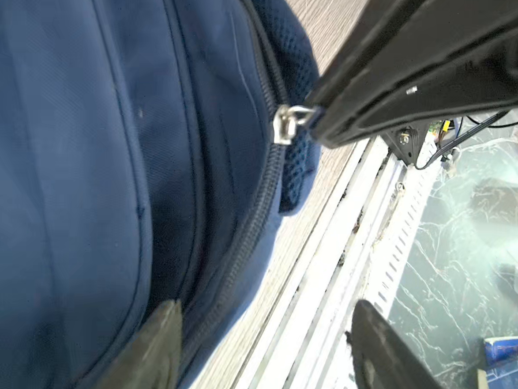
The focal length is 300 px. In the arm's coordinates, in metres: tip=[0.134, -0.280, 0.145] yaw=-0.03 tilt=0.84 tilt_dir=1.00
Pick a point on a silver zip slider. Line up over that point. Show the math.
Silver zip slider: pixel (287, 124)
Spot straight below the gripper: (162, 269)
Offset right in the image ≈ 0.006 m
Offset up in the image ≈ 0.060 m
Image right, in the arm's axes = (cos(yaw), sin(yaw)) = (cos(-0.03), sin(-0.03)) = (1.000, -0.030)
Image up, in the arm's axes = (-sin(yaw), cos(yaw)) = (0.030, 1.000)
Move = offset right · image right + offset up · image up = 0.006 · (1.000, -0.030) + 0.060 · (0.030, 1.000) = (0.008, 0.060) m
New position = tip + move = (0.134, -0.280) + (0.008, 0.060) = (0.142, -0.220) m
Length of the move = √(0.008² + 0.060²) = 0.061 m
Lined up before the move (within 0.02 m)? 0.061 ≥ 0.02, so no
